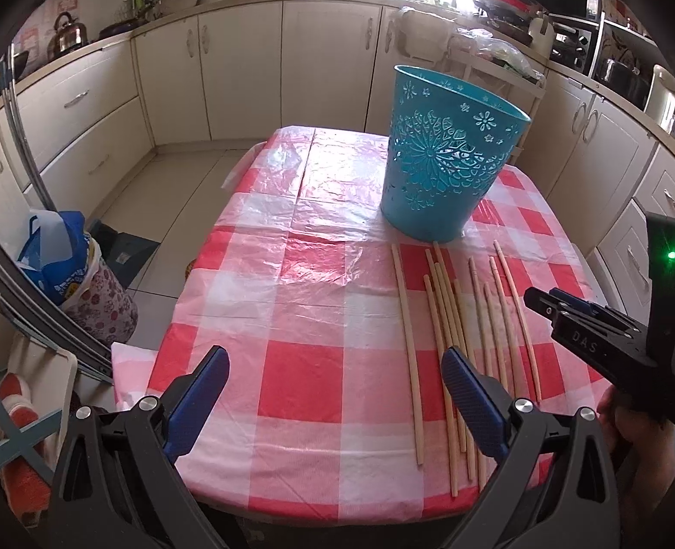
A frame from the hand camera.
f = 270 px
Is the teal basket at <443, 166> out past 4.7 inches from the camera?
yes

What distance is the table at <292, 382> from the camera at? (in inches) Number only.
6.6

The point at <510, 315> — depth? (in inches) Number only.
8.7

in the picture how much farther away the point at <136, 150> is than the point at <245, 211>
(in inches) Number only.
26.6

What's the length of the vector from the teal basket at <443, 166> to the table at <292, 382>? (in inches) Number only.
8.0

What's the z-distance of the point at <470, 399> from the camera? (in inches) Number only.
3.2

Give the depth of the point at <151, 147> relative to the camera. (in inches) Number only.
41.8

